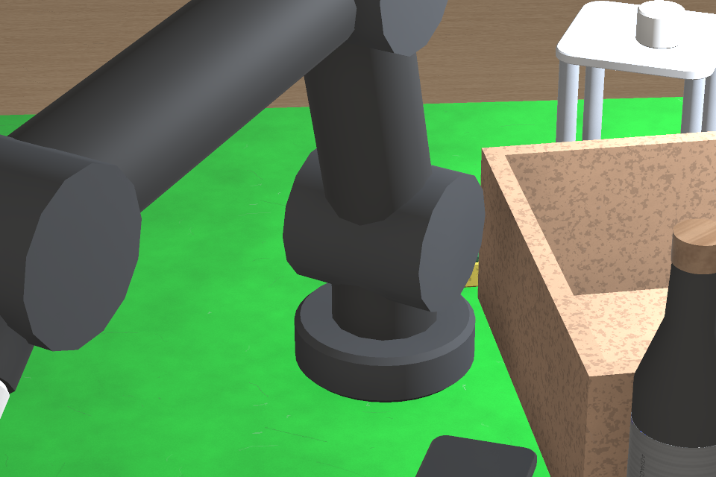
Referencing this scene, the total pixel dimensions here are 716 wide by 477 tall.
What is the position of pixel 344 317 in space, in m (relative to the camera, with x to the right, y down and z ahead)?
(-0.009, 0.053, 1.354)

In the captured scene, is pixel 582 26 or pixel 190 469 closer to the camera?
pixel 190 469

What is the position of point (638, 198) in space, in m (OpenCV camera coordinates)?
(0.198, -0.028, 1.432)

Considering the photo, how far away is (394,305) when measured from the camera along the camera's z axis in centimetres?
133.6

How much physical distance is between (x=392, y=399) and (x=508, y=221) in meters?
0.14

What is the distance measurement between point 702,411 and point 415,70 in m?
0.30

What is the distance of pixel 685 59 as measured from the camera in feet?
5.01

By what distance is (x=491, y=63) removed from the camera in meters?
3.61

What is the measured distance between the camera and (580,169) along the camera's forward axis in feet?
4.64

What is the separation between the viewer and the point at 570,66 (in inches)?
60.85

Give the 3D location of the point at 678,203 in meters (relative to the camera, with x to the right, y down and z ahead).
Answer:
(0.227, -0.025, 1.439)

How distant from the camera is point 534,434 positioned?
130.8 cm

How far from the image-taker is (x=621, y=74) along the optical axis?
3.56 meters

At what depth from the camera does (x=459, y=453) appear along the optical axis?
127.8cm

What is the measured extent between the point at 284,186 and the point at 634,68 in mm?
297

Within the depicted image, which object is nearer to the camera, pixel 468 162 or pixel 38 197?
pixel 38 197

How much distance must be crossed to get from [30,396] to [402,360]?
250 mm

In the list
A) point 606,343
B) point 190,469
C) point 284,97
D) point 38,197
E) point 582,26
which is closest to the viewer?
point 38,197

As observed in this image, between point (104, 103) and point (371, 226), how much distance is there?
1.028 ft

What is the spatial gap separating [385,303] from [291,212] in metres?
0.09

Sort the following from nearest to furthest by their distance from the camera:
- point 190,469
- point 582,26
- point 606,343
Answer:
point 190,469 → point 606,343 → point 582,26

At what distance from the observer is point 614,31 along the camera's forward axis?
5.171 ft
